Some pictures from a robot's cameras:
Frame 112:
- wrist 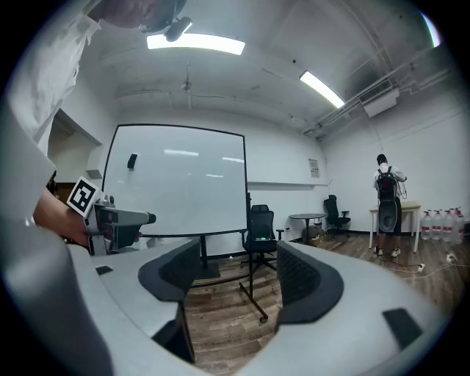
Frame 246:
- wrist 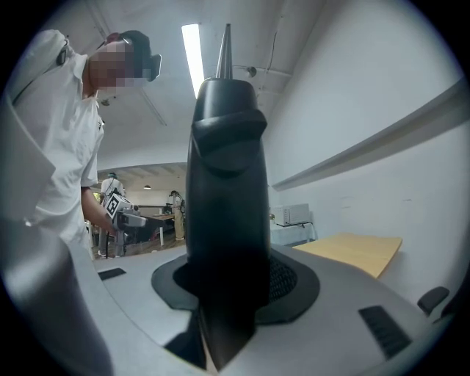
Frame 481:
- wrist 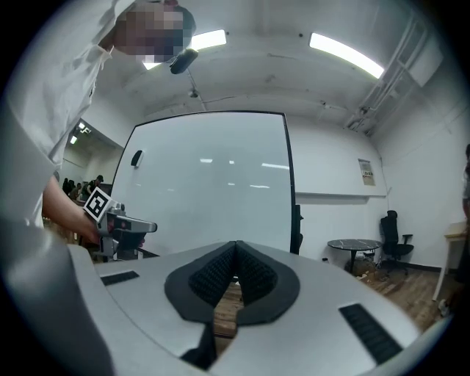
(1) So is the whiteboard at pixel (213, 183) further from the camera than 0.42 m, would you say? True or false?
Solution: True
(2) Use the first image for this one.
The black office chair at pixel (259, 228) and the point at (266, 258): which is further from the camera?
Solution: The black office chair at pixel (259, 228)
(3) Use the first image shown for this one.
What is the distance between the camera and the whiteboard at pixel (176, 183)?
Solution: 0.79 m
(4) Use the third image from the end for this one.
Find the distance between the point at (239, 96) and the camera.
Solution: 2.06 m
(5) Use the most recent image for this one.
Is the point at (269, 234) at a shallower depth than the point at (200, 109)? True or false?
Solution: True
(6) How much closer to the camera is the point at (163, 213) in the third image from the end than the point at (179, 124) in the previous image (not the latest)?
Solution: 2.20 m
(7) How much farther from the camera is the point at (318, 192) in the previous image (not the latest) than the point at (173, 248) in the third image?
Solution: 0.81 m
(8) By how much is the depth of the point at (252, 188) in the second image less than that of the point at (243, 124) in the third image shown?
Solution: 0.56 m
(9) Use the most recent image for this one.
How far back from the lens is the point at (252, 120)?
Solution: 0.64 m
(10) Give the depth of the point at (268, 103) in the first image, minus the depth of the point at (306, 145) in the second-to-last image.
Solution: 0.76 m
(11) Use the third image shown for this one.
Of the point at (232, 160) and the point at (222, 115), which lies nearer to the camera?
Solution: The point at (232, 160)
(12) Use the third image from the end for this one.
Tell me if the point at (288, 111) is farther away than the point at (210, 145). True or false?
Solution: True
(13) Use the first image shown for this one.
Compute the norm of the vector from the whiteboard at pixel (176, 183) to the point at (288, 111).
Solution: 3.02 m
